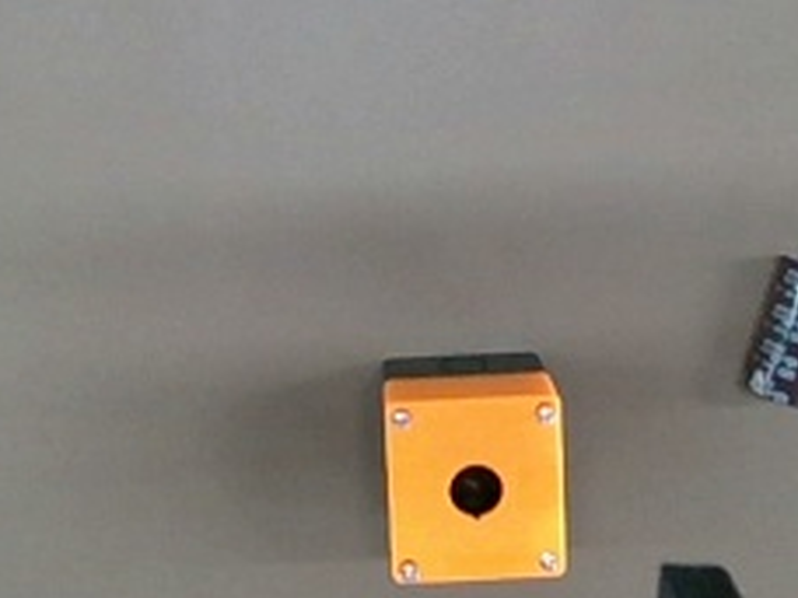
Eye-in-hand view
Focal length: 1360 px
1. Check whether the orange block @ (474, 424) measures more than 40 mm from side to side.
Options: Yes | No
Yes
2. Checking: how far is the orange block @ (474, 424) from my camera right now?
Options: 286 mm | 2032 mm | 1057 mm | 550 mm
550 mm
